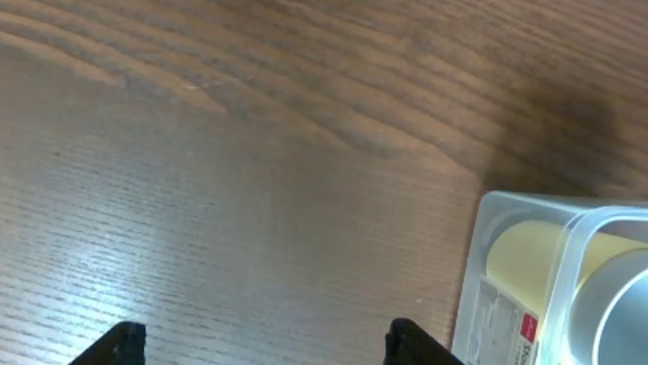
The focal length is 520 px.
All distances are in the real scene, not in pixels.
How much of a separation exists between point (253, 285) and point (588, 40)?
0.837ft

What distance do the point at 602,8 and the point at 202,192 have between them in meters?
0.27

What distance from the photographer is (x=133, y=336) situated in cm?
8.7

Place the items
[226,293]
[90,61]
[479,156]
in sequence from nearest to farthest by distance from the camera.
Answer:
1. [90,61]
2. [226,293]
3. [479,156]

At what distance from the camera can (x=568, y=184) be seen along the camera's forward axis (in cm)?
35.7

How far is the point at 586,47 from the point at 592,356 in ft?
0.64

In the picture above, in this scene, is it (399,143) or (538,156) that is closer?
(399,143)

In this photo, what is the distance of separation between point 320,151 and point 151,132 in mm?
99

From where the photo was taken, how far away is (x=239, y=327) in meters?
0.32

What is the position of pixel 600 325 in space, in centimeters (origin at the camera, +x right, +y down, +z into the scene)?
(11.5, 6.0, 23.7)

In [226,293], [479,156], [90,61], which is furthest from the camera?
[479,156]

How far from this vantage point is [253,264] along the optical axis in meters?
0.31

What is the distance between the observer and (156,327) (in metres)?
0.30

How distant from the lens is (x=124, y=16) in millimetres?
266

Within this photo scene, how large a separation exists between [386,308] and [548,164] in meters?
0.14

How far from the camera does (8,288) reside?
27.5 cm

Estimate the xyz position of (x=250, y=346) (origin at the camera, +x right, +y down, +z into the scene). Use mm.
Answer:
(-46, 101, 320)

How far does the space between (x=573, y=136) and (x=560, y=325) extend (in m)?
0.15

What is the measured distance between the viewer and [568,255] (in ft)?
0.80

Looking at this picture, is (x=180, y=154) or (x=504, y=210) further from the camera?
(x=504, y=210)

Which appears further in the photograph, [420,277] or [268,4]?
[420,277]

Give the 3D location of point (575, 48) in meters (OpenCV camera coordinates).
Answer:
(0.153, -0.083, 0.340)

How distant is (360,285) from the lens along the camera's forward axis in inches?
13.05
